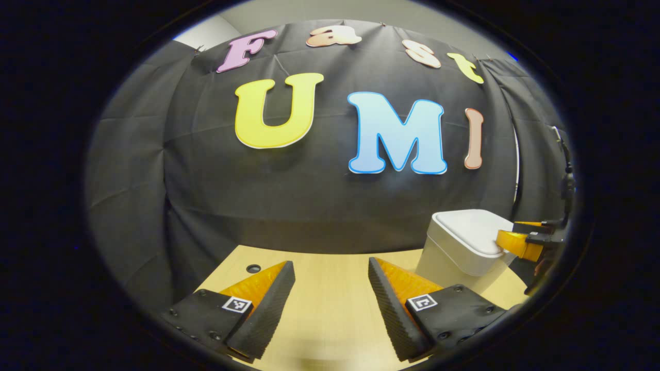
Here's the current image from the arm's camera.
Give me the depth of the spot at pixel (x=237, y=86). In cm, please. Number only.
46.5
Please determine how far apart the spot at pixel (x=333, y=215) and the spot at pixel (x=403, y=102) are. In cm, please. Number only.
52.1
How much distance lies between the spot at pixel (x=253, y=121) and the spot at pixel (x=400, y=190), point to point? In cm, please. Number only.
57.6
how far away is the spot at pixel (x=400, y=190) from the camera in this shot
In cm, please. Number only.
52.2
